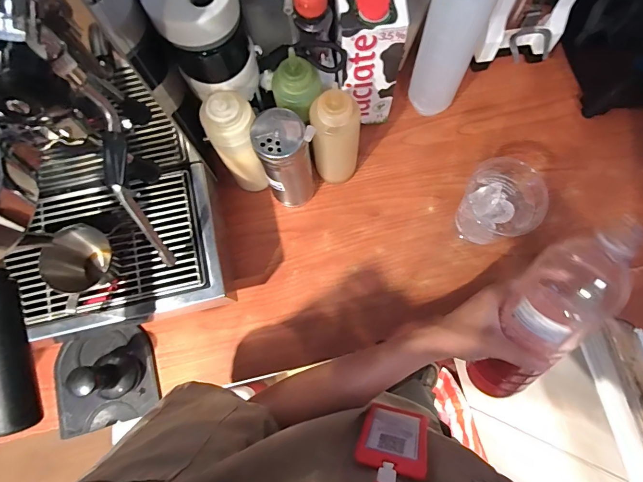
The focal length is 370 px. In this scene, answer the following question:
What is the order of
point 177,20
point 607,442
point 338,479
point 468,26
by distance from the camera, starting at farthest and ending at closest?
1. point 607,442
2. point 468,26
3. point 177,20
4. point 338,479

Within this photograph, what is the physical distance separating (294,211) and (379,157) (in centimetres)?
15.7

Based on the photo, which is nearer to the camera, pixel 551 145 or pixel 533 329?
pixel 533 329

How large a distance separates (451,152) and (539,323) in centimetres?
32.8

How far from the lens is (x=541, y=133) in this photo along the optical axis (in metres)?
0.573

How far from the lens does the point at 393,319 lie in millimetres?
510

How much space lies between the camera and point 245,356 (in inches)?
20.00

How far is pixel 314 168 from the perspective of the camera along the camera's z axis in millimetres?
552

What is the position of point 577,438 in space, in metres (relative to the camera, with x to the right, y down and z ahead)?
(0.461, 0.356, 0.616)

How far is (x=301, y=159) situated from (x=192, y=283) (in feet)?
0.623

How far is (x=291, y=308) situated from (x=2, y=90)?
37.2cm

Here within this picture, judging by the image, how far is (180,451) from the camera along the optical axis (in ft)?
0.892

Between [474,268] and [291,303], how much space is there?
0.873ft

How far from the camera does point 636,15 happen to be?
519mm

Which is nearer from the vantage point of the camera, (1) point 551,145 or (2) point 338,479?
(2) point 338,479

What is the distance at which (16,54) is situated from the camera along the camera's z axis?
8.50 inches

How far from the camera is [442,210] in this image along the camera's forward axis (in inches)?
21.56

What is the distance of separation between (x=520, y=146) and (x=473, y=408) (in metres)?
0.928

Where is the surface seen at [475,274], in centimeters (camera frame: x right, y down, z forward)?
(22.1, 4.8, 51.4)

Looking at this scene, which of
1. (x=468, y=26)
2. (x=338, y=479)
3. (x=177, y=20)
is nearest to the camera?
(x=338, y=479)

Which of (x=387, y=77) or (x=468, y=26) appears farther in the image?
(x=387, y=77)

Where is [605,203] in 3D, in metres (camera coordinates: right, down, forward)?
(0.422, -0.055, 0.523)

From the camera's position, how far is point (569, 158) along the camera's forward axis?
1.829ft
